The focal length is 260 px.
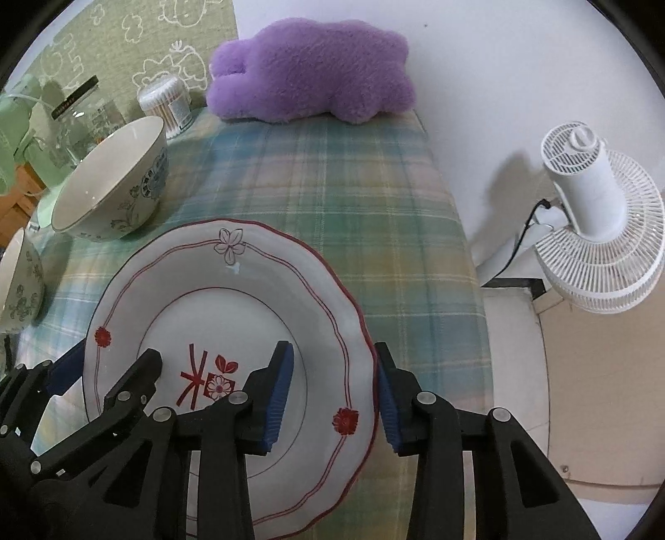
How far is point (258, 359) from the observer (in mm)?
129

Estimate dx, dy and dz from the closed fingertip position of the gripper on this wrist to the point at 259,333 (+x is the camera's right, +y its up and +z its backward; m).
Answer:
(-0.039, 0.010, -0.003)

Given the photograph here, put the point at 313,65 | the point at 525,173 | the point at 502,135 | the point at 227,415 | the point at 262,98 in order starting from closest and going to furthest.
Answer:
1. the point at 227,415
2. the point at 313,65
3. the point at 262,98
4. the point at 502,135
5. the point at 525,173

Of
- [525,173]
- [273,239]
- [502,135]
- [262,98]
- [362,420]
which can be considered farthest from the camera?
[525,173]

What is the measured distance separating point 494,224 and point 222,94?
63.0 cm

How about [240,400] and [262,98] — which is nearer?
[240,400]

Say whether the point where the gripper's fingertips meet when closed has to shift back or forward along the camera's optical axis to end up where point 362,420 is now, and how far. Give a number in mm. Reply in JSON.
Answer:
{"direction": "back", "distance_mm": 33}

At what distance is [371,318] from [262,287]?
0.064 meters

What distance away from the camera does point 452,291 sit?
15.3cm

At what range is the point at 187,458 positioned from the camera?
62 mm

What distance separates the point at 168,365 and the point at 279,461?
0.278ft

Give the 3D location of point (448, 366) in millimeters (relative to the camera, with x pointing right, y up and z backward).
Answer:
(69, -48, -135)

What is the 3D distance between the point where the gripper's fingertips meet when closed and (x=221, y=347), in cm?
6.2

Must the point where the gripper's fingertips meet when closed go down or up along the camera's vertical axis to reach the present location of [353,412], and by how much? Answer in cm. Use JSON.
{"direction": "down", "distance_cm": 1.8}

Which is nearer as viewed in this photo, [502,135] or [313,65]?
[313,65]

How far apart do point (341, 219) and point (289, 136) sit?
11.9 cm

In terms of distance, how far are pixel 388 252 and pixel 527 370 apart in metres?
1.060

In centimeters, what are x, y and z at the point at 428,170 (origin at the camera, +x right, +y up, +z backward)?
(8.6, 10.0, -19.8)

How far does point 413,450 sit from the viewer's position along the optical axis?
0.066 metres

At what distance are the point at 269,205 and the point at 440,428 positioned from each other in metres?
0.176

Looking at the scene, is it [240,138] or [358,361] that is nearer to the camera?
[358,361]

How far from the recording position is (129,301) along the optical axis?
12.2 cm

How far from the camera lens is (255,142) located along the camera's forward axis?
0.715 ft

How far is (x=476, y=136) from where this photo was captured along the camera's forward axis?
0.322 m

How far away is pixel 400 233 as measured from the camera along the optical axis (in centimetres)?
17.1

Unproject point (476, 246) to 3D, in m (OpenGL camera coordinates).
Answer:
(0.415, 0.109, -0.640)

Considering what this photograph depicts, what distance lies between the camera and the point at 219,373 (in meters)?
0.127
